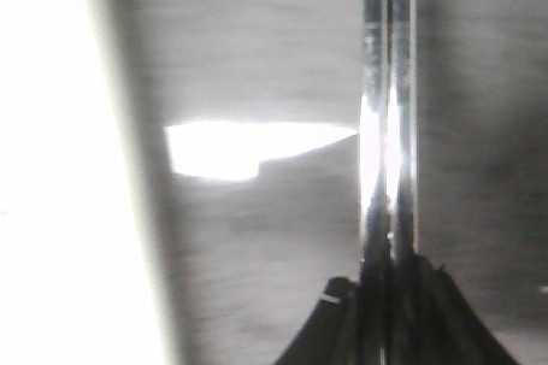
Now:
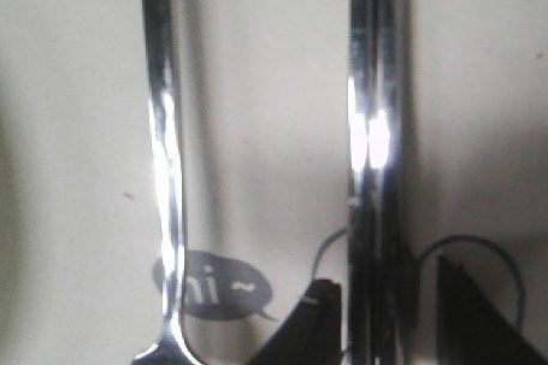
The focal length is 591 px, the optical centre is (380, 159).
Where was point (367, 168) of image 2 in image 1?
moved
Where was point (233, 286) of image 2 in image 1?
out of view
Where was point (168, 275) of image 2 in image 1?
out of view
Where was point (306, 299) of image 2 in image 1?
on the gripper
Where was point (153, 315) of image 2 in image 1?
out of view
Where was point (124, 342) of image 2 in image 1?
out of view
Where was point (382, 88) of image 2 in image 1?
moved
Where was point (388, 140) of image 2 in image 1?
moved
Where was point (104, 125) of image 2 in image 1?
out of view
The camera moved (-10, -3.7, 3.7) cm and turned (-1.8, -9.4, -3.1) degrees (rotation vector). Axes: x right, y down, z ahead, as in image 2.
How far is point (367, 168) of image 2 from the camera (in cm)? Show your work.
Match in image 1: it moved, so can't triangulate
Estimated depth ≈ 12.4 cm
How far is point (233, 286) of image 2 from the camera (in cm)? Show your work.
Match in image 1: out of view, so can't triangulate
Estimated depth ≈ 14.2 cm
